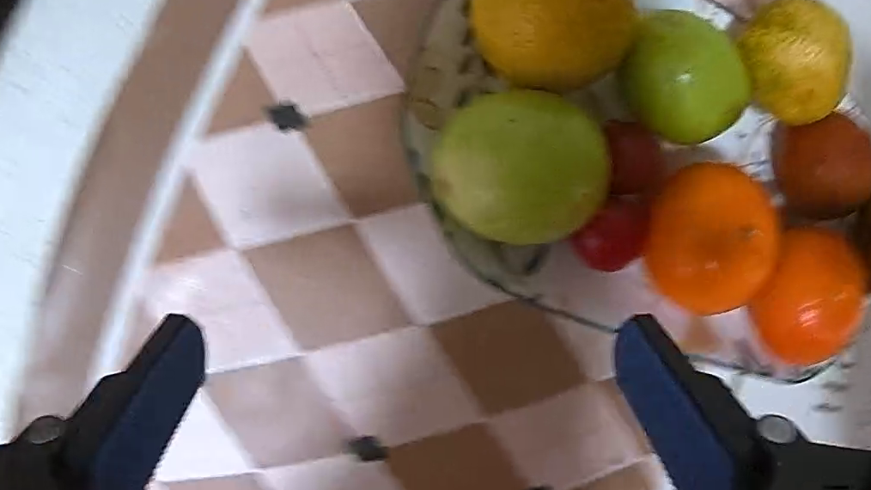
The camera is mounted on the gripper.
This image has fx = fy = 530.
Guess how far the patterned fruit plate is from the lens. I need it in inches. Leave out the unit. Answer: 7.8
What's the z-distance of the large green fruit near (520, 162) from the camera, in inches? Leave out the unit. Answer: 6.2
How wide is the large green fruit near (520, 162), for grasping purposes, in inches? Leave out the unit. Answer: 2.3
